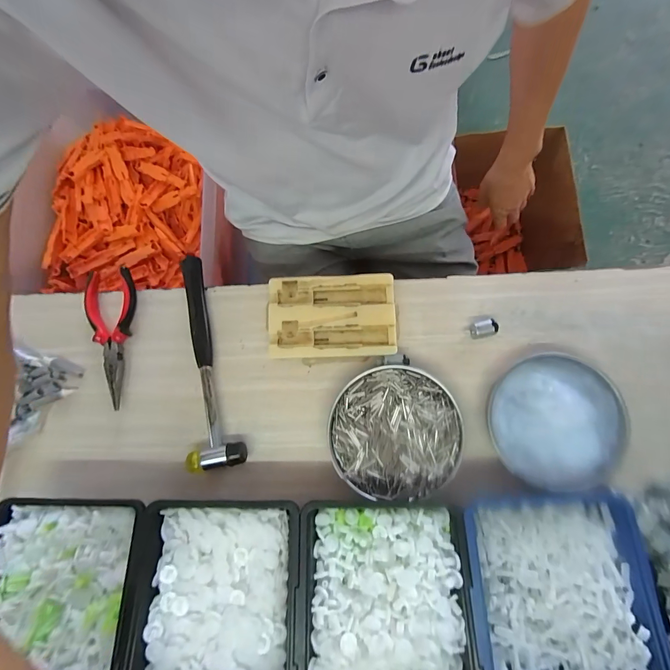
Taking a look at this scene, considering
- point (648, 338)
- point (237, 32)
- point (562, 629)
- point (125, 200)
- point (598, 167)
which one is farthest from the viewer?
point (598, 167)

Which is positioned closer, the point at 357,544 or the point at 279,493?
the point at 357,544

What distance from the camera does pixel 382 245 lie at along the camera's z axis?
0.533 m

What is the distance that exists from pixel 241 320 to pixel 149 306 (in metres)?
0.114

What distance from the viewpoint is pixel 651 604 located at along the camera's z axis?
0.927 ft

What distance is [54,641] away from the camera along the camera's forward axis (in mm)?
302

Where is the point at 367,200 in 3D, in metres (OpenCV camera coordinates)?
(0.043, -0.179, 0.467)

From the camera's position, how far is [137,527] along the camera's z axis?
0.324m

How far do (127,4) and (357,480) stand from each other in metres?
0.386

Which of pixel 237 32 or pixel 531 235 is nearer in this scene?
pixel 237 32

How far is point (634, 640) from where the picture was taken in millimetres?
282

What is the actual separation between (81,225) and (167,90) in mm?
549

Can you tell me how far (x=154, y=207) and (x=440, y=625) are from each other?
2.462 ft

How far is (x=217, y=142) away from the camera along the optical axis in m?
0.299

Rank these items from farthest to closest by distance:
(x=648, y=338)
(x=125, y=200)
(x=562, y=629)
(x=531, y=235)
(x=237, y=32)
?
(x=531, y=235) → (x=125, y=200) → (x=648, y=338) → (x=562, y=629) → (x=237, y=32)

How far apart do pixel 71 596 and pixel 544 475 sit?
0.452 metres

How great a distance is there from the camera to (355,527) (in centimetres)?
32.9

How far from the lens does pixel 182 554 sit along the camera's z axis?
324 mm

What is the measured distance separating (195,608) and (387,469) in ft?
0.689

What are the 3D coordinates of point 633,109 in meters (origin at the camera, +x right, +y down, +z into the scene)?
(0.979, -0.739, 1.151)

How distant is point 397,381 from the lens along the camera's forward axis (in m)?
0.368

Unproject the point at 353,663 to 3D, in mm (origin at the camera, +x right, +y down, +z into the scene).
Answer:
(14, 262, 280)

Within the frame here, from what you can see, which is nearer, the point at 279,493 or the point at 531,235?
the point at 279,493
